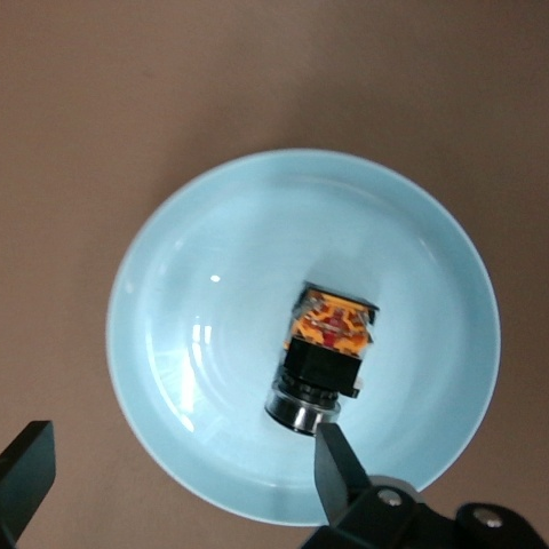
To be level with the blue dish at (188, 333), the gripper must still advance 7.0 centimeters.
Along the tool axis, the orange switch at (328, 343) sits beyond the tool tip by 4.0 centimeters.
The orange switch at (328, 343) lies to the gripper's right.
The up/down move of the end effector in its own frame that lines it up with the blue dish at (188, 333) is 2.8 centimeters up.
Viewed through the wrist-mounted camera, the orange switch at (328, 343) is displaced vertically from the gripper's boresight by 3.0 centimeters up.
